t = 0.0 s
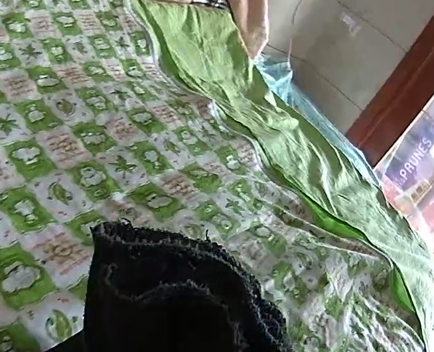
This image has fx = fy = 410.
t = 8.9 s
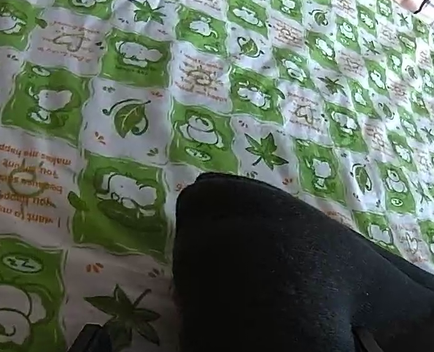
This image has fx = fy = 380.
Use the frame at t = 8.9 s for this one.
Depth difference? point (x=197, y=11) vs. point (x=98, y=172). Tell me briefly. Looks like 104 mm.
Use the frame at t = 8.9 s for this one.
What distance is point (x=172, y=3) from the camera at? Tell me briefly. Approximately 251 mm.
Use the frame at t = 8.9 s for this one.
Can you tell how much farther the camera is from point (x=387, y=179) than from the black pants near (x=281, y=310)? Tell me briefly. It's 170 mm farther away.
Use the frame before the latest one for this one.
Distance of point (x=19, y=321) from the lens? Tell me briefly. Point (x=19, y=321) sits about 200 mm away.
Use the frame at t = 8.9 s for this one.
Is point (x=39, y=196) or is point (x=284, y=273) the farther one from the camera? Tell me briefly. Point (x=39, y=196) is further.
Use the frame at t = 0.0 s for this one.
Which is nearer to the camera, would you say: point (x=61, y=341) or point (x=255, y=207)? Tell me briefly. Closer: point (x=61, y=341)
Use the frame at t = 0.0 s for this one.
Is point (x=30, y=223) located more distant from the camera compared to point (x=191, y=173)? no
